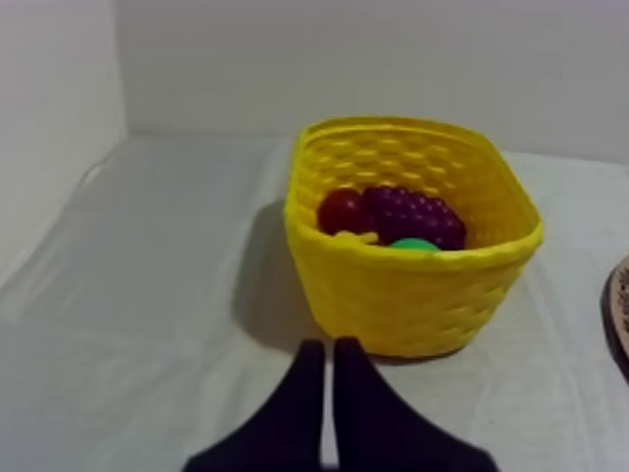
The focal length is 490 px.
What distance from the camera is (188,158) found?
0.642 meters

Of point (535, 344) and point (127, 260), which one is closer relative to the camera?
point (535, 344)

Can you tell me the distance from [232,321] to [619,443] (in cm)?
31.9

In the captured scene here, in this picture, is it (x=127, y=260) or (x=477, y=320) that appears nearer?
(x=477, y=320)

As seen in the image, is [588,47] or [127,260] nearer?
[127,260]

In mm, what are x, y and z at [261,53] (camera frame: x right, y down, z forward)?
(-73, -253, 638)

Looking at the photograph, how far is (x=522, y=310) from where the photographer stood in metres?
0.401

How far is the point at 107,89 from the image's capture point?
63.0 centimetres

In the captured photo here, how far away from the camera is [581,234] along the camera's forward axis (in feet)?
1.634

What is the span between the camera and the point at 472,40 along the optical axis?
60.0cm

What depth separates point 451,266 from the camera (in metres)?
0.288

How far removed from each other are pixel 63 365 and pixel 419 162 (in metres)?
0.389

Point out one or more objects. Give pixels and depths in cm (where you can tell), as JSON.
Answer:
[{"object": "yellow basket", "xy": [398, 301], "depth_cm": 30.9}, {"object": "small red fruit", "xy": [342, 210], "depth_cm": 46.7}, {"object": "pear", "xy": [411, 245]}, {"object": "grey-white cloth", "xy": [122, 314], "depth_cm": 40.1}]

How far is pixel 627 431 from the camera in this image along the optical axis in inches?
11.15

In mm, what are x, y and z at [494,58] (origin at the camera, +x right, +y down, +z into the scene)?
(248, -247, 609)

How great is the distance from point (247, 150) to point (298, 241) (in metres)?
0.369

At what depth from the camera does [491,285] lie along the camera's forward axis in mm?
310

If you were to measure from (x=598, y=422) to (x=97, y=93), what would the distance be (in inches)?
26.91
